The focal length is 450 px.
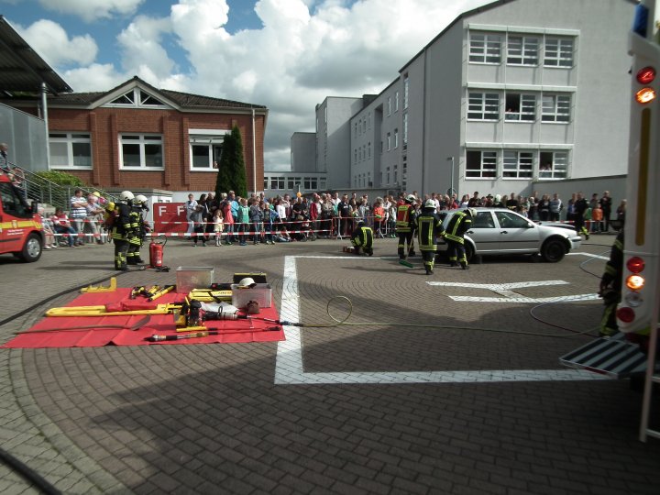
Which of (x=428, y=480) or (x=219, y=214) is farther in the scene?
(x=219, y=214)

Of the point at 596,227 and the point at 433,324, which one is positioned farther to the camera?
the point at 596,227

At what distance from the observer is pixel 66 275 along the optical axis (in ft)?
35.7

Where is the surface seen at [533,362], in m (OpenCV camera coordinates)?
(2.53, 1.42, 5.57)

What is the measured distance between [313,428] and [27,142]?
945 inches

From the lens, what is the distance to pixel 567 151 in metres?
29.8

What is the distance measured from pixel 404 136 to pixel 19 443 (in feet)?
134

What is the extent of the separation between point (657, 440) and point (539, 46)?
31.1 meters

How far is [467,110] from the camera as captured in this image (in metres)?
29.0

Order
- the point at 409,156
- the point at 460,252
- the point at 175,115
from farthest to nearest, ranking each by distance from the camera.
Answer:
the point at 409,156 → the point at 175,115 → the point at 460,252

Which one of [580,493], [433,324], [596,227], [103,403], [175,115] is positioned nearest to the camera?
[580,493]

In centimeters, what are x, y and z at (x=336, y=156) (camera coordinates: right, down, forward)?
(101, -1337, 6588)

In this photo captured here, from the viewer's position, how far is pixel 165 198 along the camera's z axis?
2484cm

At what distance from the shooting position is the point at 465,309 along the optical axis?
324 inches

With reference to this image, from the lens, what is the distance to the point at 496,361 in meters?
5.55

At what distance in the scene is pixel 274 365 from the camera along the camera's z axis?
17.4 ft

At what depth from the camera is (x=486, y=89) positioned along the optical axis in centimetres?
2884

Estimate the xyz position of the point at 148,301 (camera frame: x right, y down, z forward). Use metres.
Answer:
(-3.21, 0.95, 7.97)

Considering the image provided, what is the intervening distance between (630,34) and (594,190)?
80.8 feet

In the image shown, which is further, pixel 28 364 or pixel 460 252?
pixel 460 252

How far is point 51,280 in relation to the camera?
10.2 meters

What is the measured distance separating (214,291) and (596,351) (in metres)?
6.18

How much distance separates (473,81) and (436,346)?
87.7ft
